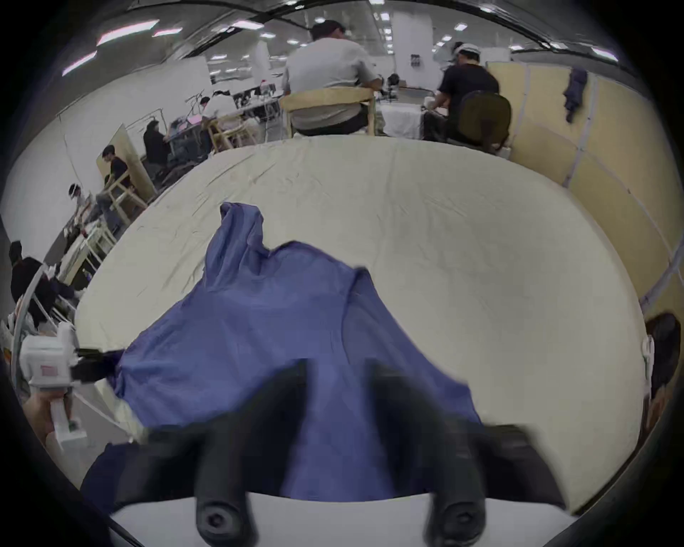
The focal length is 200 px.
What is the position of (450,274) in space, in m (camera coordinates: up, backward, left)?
(-0.001, -0.268, -0.158)

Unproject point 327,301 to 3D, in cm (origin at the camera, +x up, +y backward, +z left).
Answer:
(-3.6, -26.0, 2.0)

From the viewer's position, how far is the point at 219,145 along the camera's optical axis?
2.42m

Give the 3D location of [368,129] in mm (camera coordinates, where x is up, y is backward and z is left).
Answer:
(846, -977, -151)

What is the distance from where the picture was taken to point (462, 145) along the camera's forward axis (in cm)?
105.7

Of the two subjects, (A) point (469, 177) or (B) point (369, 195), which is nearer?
(B) point (369, 195)

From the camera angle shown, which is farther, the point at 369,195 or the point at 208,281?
the point at 369,195

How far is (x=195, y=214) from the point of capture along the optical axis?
0.47 metres

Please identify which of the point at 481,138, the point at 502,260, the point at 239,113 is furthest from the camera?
the point at 239,113

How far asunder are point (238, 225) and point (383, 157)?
47.4cm

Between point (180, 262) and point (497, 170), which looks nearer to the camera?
point (180, 262)

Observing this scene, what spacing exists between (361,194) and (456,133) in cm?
122.5

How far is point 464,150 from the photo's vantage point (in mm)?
633

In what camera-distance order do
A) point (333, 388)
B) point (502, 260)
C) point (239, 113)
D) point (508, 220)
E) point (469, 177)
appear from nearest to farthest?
1. point (333, 388)
2. point (502, 260)
3. point (508, 220)
4. point (469, 177)
5. point (239, 113)

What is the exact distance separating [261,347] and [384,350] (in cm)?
14.9

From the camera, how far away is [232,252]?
32.3cm

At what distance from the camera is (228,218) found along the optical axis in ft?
1.13

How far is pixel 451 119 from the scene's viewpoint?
3.134 ft

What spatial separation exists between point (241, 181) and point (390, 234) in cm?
52.3

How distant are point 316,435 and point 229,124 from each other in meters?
3.52

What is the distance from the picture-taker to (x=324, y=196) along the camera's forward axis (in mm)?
428

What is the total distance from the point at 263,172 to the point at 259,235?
374 mm

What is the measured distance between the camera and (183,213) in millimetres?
493
